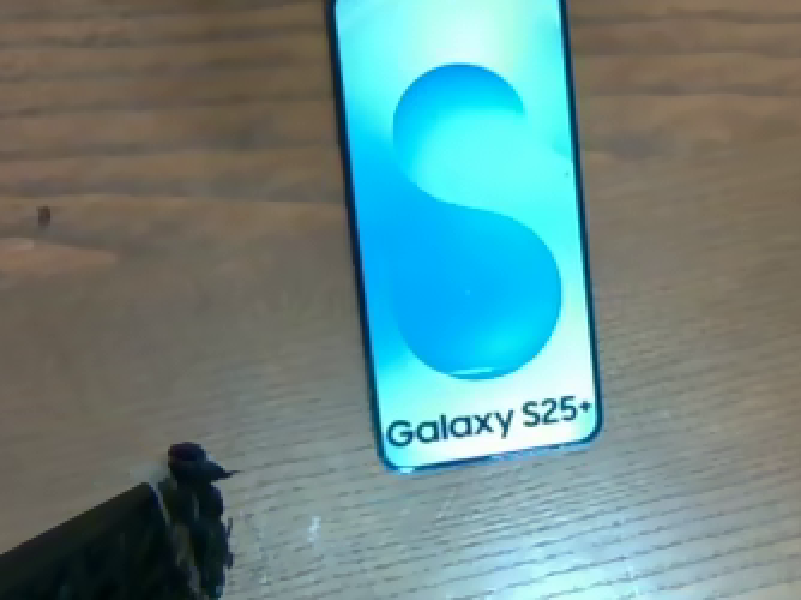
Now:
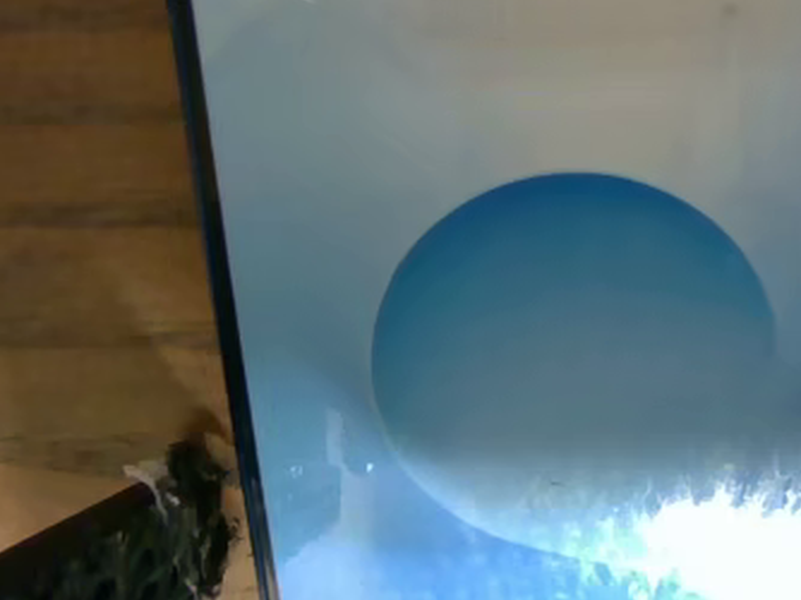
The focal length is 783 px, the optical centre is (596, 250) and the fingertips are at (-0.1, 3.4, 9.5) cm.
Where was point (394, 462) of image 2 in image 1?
[404, 171]
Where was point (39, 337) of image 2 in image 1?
[269, 143]
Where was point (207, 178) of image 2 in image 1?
[337, 78]
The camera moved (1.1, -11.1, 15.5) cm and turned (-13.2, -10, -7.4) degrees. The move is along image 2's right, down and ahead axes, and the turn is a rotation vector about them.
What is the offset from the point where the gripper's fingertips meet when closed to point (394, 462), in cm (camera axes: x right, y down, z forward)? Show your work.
Same point in image 1: (404, 171)
Lens distortion: small
Corrected for the turn = (404, 171) rotated by (13.2, 10, 7.4) degrees = (562, -31)
Parallax in y = -31 - 462 = -493 px
Pixels from centre = -31 - 250 = -281 px
Depth = (focal length · move down - pixels from centre · move ahead) / parallax = (783 · (-11.1) - (-281) · 15.5) / (-493) = (-8691.3 - (-4355.5)) / (-493) = -4335.8 / (-493) = 8.8 cm
Right of the camera = (x - centre x) · depth / focal length = (394 - 596) · 8.8 / 783 = -2.3 cm
Down from the camera = (y - centre y) · depth / focal length = (462 - 250) · 8.8 / 783 = 2.4 cm
Offset = (right, down, depth) - fingertips = (-2.3, 2.4, 8.8) - (-0.1, 3.4, 9.5) = (-2.2, -1.0, -0.7) cm
Would the fingertips close on that exact spot? maybe
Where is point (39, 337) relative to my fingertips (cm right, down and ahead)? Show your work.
Same point in image 1: (269, 143)
Lens distortion: small
Corrected for the turn = (269, 143) rotated by (13.2, 10, 7.4) degrees = (433, -73)
Parallax in y = -73 - 337 = -410 px
Pixels from centre = -73 - 250 = -323 px
Depth = (focal length · move down - pixels from centre · move ahead) / parallax = (783 · (-11.1) - (-323) · 15.5) / (-410) = (-8691.3 - (-5006.5)) / (-410) = -3684.8 / (-410) = 9.0 cm
Right of the camera = (x - centre x) · depth / focal length = (39 - 596) · 9.0 / 783 = -6.4 cm
Down from the camera = (y - centre y) · depth / focal length = (337 - 250) · 9.0 / 783 = 1.0 cm
Offset = (right, down, depth) - fingertips = (-6.4, 1.0, 9.0) - (-0.1, 3.4, 9.5) = (-6.3, -2.4, -0.5) cm
Would the fingertips close on that exact spot? no
